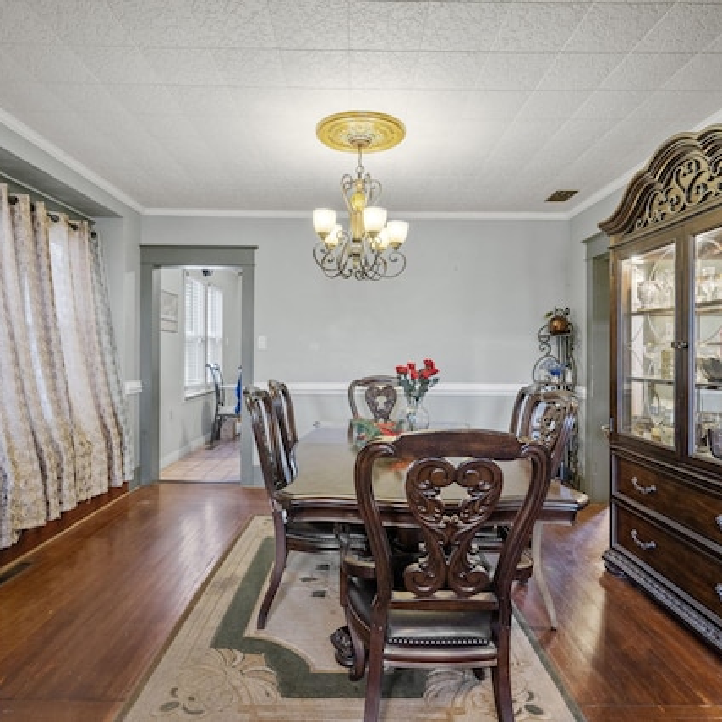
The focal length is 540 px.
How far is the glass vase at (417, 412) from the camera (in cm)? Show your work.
Opposite edges: (417, 398), (417, 431)
Actual size ≈ 18.0 cm
Size in pixels = 431 − 398 = 33 px
Distance from the camera = focal length × actual size ÷ size in pixels = 540 × 18.0 ÷ 33 = 294.5 cm
